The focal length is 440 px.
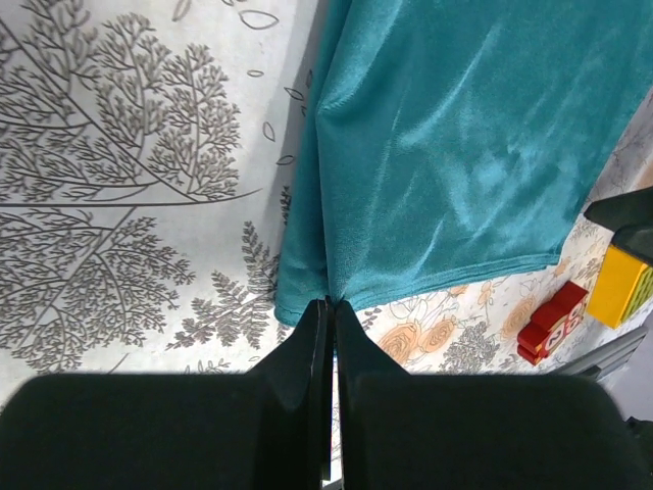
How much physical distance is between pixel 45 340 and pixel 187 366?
51 millimetres

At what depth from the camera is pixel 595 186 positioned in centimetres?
30.8

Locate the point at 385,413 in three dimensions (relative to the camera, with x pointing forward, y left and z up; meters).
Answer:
(0.032, -0.004, -0.013)

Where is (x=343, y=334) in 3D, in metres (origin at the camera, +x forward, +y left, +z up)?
(0.106, -0.004, -0.022)

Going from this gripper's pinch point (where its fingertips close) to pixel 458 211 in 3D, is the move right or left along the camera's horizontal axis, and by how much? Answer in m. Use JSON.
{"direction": "right", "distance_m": 0.063}

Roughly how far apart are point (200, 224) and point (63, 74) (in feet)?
0.180

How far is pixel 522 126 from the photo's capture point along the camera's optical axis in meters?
0.214

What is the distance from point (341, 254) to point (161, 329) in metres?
0.068

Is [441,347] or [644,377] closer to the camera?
[441,347]

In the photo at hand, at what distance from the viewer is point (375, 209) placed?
173 mm

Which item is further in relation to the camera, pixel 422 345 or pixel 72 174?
pixel 422 345

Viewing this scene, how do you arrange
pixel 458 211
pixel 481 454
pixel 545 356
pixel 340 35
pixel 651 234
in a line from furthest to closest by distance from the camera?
pixel 545 356
pixel 651 234
pixel 458 211
pixel 340 35
pixel 481 454

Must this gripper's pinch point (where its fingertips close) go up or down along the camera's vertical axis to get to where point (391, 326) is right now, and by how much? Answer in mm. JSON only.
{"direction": "down", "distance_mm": 24}

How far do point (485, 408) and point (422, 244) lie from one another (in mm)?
176

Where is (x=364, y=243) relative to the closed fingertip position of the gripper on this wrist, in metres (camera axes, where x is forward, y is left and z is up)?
(0.023, -0.013, 0.021)

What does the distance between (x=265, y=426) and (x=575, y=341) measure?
54.6 cm

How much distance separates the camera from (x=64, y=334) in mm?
133

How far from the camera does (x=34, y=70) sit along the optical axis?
99 millimetres

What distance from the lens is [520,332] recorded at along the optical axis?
367mm

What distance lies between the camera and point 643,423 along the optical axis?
50.0 centimetres

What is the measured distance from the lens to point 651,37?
242mm

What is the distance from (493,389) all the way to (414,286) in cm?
19.4

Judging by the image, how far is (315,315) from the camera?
4.80 inches

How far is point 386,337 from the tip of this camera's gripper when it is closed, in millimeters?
103

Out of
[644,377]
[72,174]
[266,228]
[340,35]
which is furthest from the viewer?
[644,377]

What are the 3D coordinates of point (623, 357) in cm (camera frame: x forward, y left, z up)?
(73.0, -51.1, -19.4)
